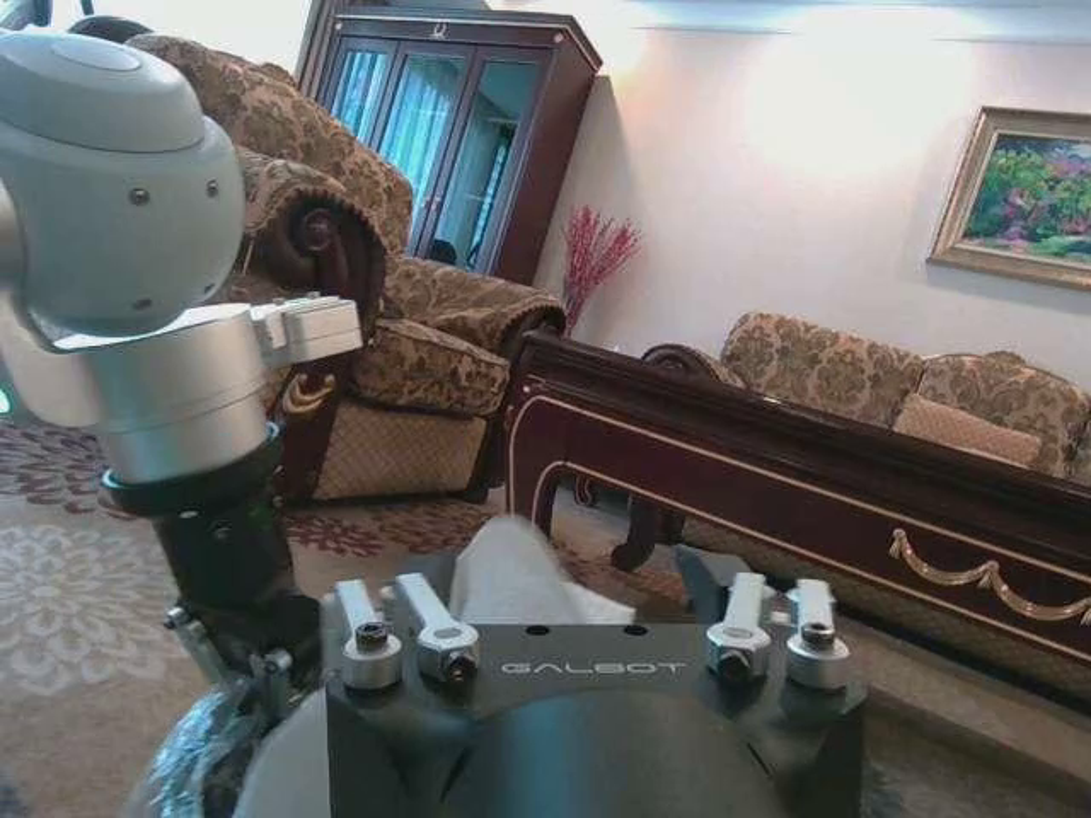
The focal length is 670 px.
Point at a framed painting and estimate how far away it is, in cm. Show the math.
Pixel: (1021, 191)
Edges: (1009, 276), (1036, 111)
Size in pixels = √((1036 − 1009)² + (276 − 111)²) = 167 px
True size ≈ 66.5 cm
Depth = focal length × true size ÷ size in pixels = 670 × 66.5 ÷ 167 = 266.8 cm
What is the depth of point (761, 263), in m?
3.09
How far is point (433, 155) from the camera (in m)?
3.52
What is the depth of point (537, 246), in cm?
354.6
